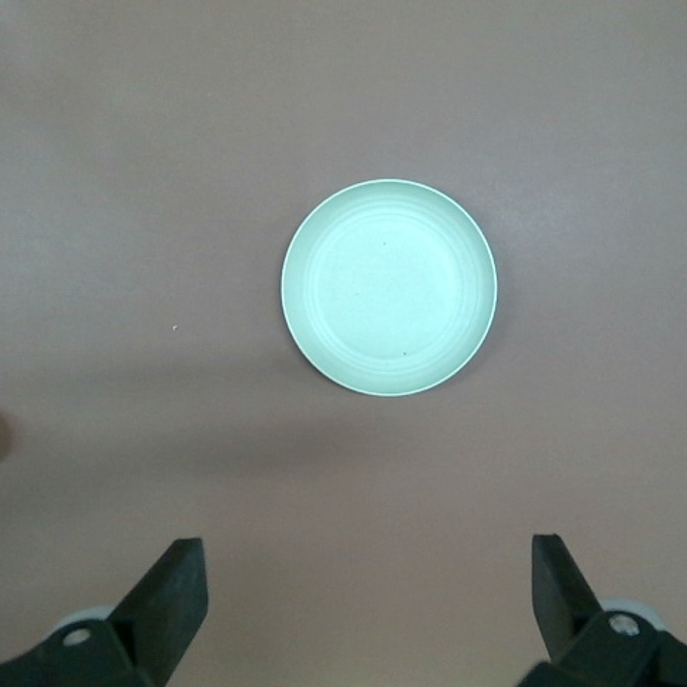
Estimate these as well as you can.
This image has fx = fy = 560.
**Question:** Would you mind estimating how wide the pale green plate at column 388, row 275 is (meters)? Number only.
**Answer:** 0.226

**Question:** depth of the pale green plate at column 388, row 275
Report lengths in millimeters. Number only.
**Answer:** 596

